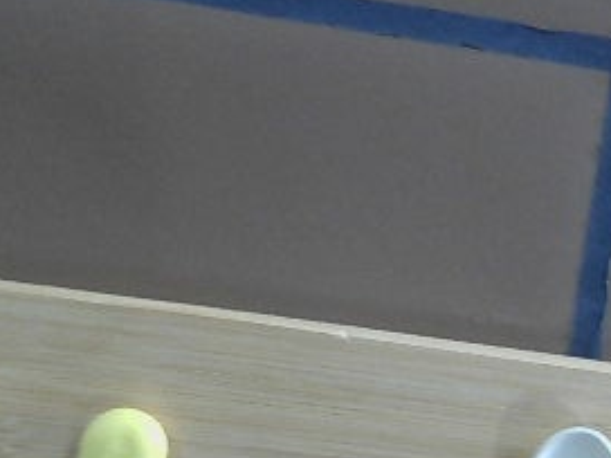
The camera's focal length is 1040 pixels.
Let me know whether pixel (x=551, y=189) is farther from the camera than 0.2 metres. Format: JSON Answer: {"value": true}
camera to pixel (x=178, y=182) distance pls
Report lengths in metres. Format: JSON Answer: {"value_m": 0.298}
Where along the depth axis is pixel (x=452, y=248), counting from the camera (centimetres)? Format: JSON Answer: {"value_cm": 30.0}
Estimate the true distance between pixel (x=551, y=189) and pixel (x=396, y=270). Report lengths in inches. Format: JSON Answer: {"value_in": 2.0}
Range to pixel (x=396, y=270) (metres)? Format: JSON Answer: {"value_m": 0.299}
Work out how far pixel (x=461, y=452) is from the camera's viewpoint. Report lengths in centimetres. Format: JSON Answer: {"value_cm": 28.2}
